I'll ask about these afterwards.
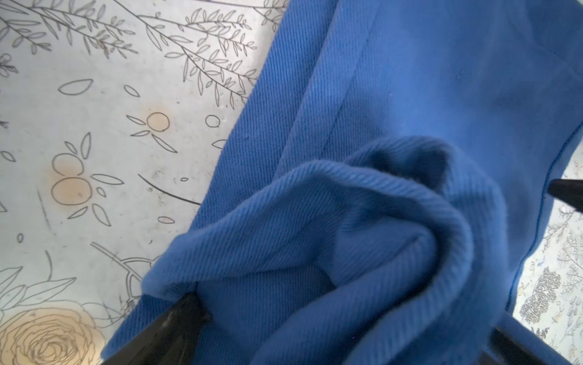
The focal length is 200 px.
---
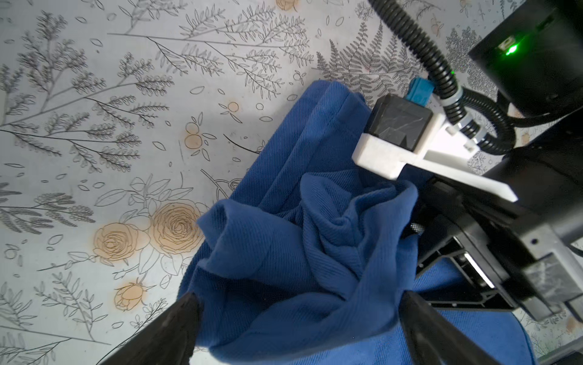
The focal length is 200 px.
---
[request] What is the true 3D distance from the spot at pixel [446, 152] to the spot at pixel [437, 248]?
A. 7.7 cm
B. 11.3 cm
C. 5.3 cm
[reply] C
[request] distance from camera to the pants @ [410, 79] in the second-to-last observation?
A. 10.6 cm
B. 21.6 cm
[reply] A
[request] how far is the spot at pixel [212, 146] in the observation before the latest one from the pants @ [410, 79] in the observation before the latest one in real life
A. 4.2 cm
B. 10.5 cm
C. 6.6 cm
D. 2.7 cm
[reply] B
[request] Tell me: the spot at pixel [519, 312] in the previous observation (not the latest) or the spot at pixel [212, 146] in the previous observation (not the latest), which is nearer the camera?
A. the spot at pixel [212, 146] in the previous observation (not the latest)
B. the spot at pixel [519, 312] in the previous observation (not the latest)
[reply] A
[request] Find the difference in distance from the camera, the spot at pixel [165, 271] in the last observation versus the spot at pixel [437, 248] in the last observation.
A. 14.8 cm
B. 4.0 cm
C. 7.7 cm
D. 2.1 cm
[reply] B
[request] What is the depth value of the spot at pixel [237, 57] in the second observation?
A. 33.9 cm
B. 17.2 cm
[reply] B
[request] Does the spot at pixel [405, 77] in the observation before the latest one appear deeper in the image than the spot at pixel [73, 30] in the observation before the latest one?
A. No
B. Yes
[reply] B
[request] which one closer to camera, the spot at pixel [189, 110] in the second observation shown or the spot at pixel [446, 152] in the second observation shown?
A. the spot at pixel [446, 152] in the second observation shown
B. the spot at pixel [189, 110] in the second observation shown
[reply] A
